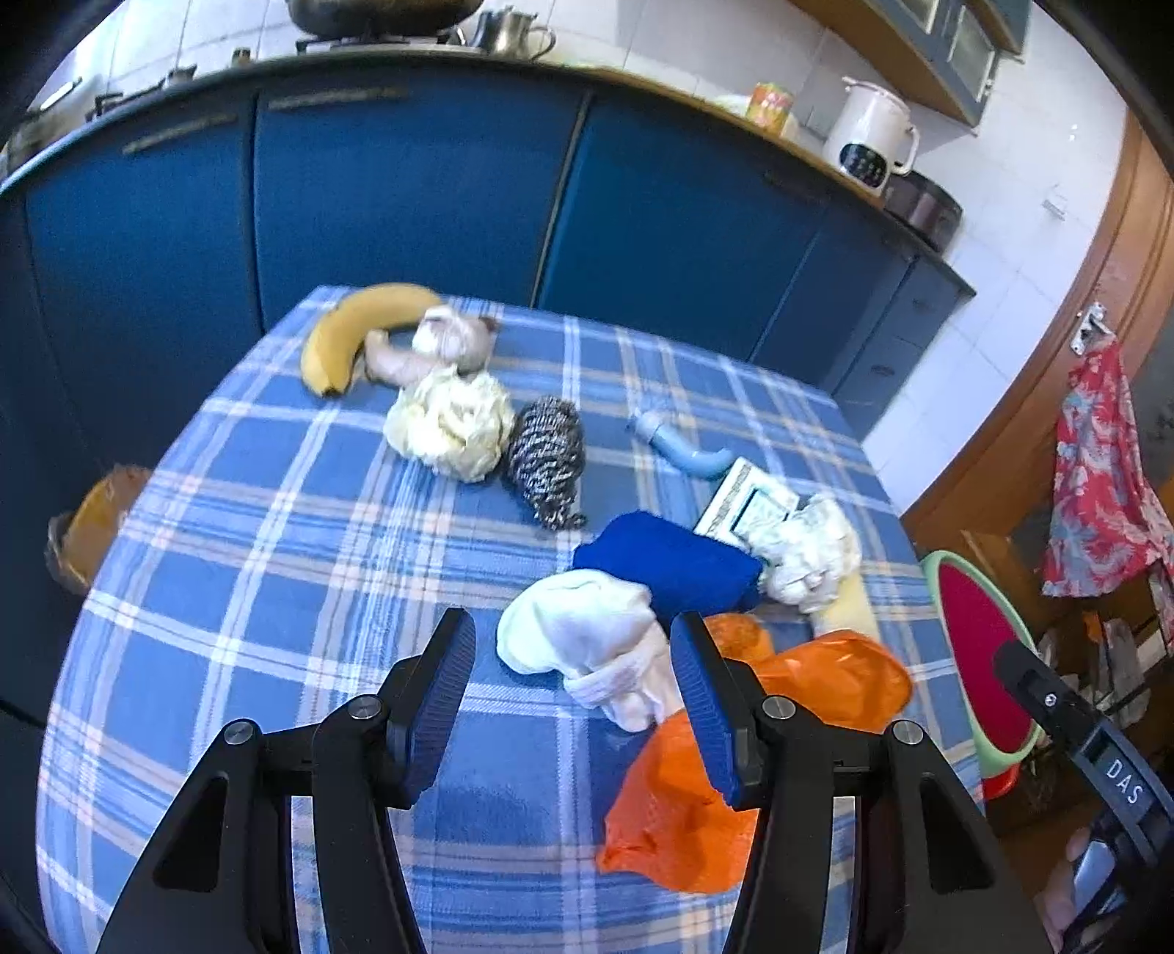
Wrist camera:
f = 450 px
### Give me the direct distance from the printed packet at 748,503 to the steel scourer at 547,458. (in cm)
12.3 centimetres

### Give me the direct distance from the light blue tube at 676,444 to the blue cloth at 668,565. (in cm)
11.3 centimetres

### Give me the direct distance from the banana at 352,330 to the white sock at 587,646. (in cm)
26.0 centimetres

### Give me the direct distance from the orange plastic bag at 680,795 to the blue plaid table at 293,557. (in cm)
19.3 centimetres

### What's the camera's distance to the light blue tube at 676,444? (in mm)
284 millimetres

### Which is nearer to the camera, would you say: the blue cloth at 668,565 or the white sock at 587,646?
The white sock

